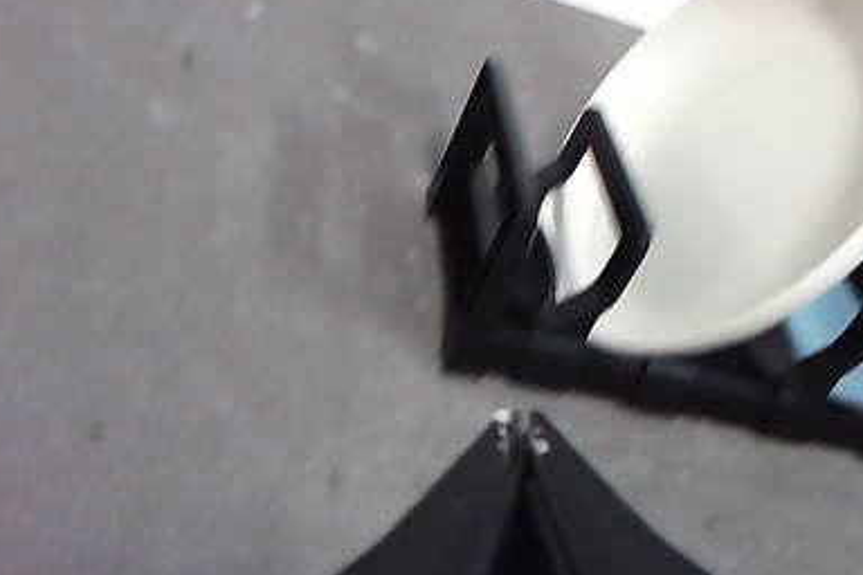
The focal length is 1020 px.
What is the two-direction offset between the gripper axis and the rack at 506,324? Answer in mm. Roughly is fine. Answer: 5 to the left, 99 down
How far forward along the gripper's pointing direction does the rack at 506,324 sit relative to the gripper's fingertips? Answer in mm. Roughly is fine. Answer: 249
